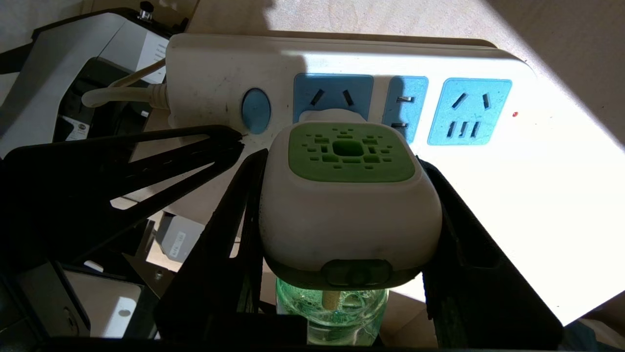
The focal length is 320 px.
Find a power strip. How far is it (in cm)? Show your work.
Location: (437, 89)
Edges: (168, 91), (522, 106)
Size in the image = √((522 - 168)² + (106 - 91)²) = 354 px
True size ≈ 16.6 cm
Distance = focal length × true size / size in the image = 320 × 16.6 / 354 = 15.0 cm
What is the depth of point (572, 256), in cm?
28.7
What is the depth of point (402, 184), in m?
0.08
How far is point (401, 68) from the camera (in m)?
0.14
